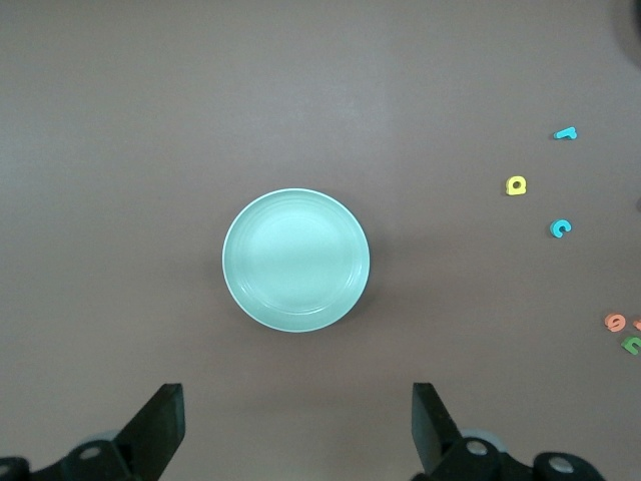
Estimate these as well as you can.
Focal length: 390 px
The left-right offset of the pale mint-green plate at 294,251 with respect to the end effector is 3.0 cm left.
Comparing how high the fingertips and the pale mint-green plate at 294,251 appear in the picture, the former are lower.
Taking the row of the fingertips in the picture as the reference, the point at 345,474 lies below it.
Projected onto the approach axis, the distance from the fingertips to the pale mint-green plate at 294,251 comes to 37.7 cm.
